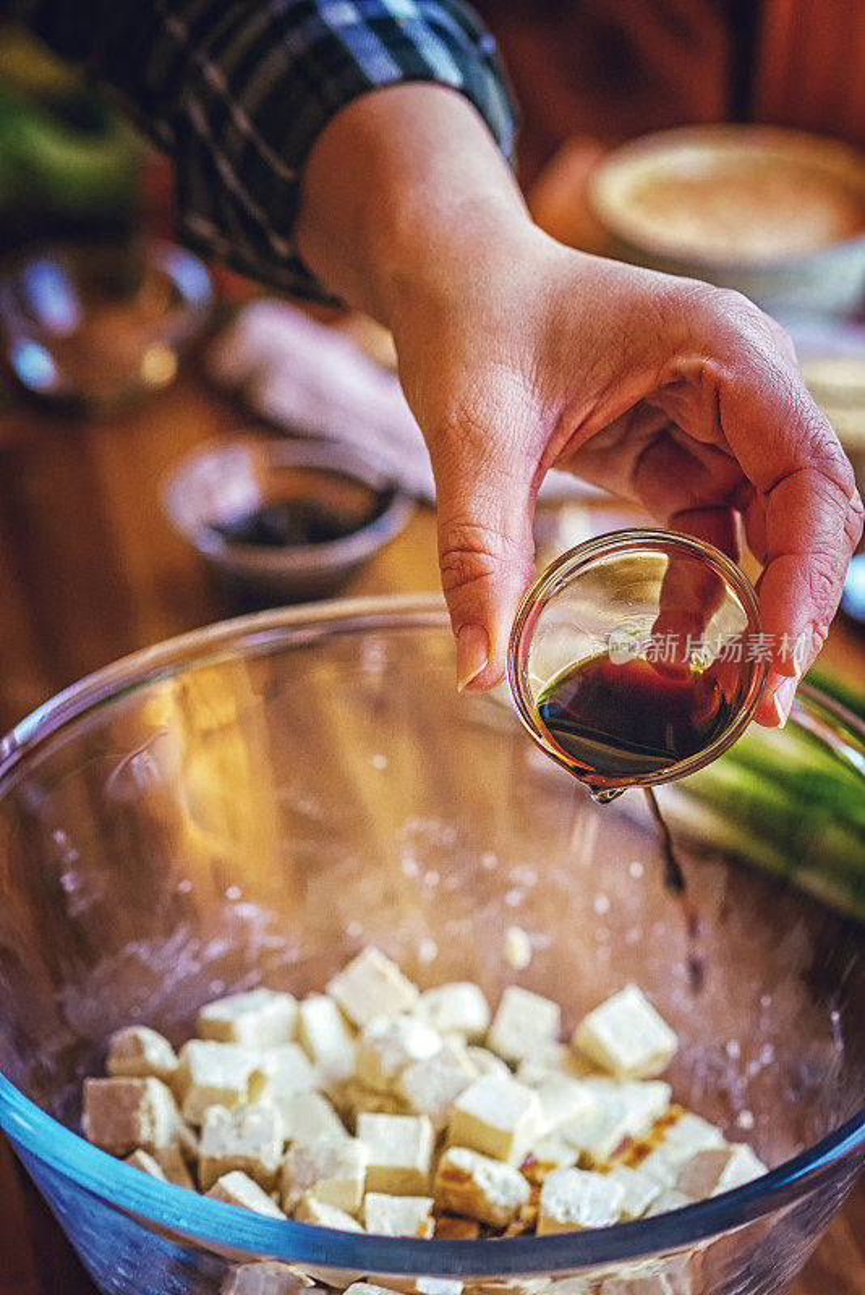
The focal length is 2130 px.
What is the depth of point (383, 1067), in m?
0.575
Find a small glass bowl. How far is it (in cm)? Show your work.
Position in the image: (640, 624)
Edge pixels: (507, 653), (757, 620)
Span in the image = √((757 − 507)² + (653 − 620)²) = 252 px
Actual span ≈ 6.0 cm
Depth = focal length × actual span / span in the image = 2130 × 6.0 / 252 = 50.7 cm
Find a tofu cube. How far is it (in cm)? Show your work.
Position in the image: (627, 1036)
Edge pixels: (582, 1020), (673, 1054)
Span in the image = √((673 − 582)² + (1054 − 1020)²) = 97 px
Actual span ≈ 2.7 cm
Depth = focal length × actual span / span in the image = 2130 × 2.7 / 97 = 59.3 cm
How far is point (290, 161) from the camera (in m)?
0.637
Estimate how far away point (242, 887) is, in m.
0.622
